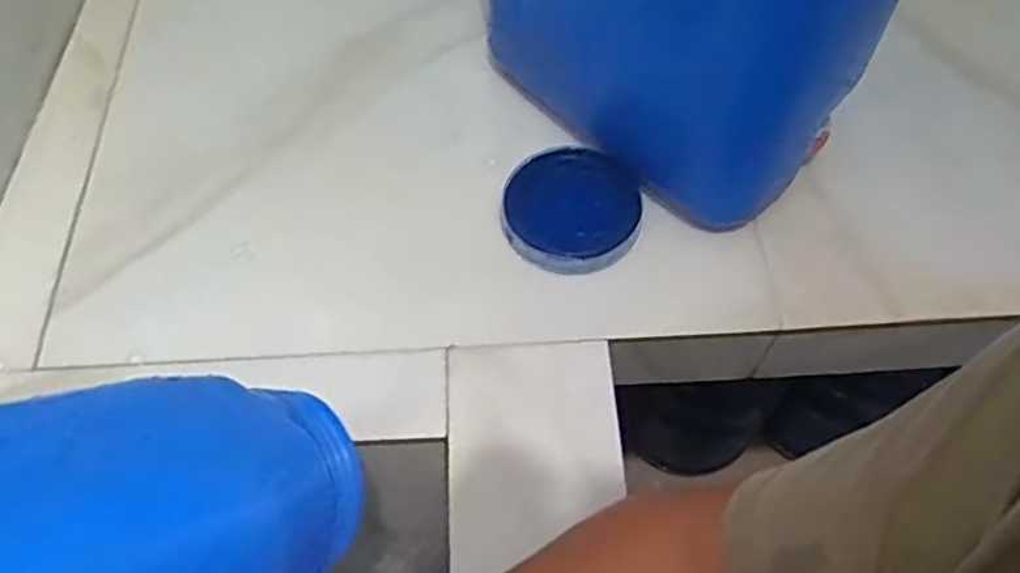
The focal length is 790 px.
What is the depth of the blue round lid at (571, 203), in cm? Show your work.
Opposite edges: (500, 210), (642, 210)
Actual span: about 12.1 cm
Span in the image = 642 - 500 = 142 px
Distance from the camera = focal length * actual span / span in the image = 790 * 12.1 / 142 = 67.3 cm
